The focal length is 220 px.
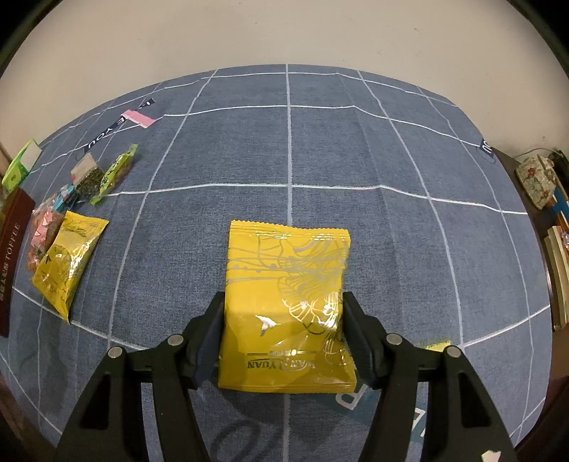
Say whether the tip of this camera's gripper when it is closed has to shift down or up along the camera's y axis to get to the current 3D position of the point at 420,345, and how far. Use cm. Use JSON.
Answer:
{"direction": "down", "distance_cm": 2.9}

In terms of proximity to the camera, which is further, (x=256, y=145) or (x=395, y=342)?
(x=256, y=145)

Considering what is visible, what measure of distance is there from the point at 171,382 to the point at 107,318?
0.360 feet

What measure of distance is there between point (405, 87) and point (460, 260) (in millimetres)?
333

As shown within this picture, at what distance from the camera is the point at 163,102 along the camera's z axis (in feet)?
0.805

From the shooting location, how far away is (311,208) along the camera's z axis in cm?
15.3

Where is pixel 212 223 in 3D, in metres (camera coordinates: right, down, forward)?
(-0.049, -0.012, 0.148)

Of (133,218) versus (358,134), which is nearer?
(133,218)

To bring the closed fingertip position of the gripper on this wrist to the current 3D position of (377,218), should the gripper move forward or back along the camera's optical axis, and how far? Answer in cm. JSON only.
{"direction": "forward", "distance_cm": 1.9}

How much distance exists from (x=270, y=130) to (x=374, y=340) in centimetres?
19.6

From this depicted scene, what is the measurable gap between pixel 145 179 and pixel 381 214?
0.205 meters

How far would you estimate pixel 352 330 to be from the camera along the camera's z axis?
0.089 m

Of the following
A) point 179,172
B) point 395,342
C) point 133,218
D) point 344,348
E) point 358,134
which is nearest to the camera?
point 395,342

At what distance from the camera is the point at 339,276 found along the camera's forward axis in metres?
0.113

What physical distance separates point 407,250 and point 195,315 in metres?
0.145

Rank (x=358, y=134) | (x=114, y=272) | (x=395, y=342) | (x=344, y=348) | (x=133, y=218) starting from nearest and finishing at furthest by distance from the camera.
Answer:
(x=395, y=342) → (x=344, y=348) → (x=114, y=272) → (x=133, y=218) → (x=358, y=134)

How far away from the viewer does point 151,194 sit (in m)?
0.162

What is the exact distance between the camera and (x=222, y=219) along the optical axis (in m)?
0.149

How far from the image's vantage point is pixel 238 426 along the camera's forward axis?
0.089 m

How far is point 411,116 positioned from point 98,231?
37.9 cm

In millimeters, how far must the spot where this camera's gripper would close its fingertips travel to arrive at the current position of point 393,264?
74

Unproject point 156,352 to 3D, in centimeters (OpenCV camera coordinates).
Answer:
(-4.8, 4.2, 6.5)

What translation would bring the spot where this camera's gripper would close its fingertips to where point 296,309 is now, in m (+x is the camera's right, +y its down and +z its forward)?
(0.005, -0.004, -0.027)

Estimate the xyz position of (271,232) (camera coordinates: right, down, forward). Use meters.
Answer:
(-0.007, -0.005, 0.129)

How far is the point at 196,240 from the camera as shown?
142 millimetres

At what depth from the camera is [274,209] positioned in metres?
0.153

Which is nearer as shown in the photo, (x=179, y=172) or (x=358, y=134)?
(x=179, y=172)
